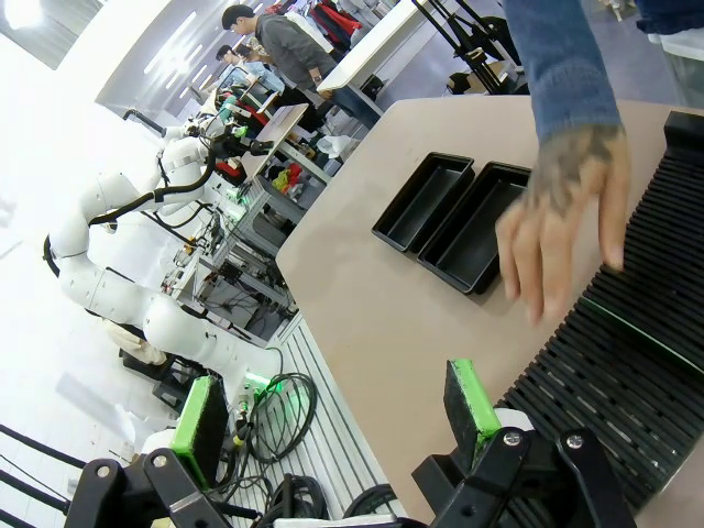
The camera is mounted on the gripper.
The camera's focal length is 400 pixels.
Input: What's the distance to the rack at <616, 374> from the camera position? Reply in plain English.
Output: The rack at <616, 374> lies at roughly 28.4cm from the camera.
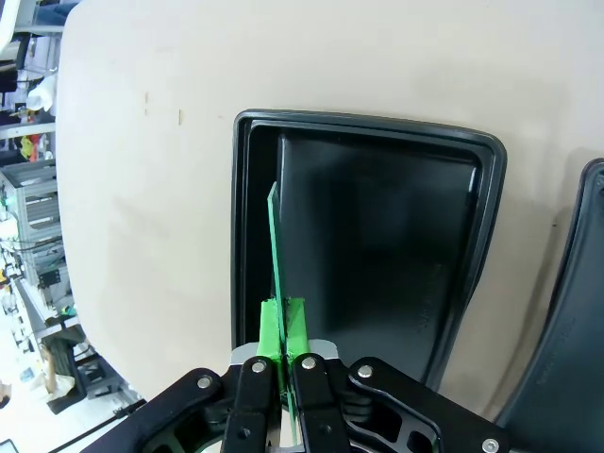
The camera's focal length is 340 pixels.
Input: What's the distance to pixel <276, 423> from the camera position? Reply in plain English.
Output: Pixel <276, 423> lies at roughly 8.8cm from the camera.
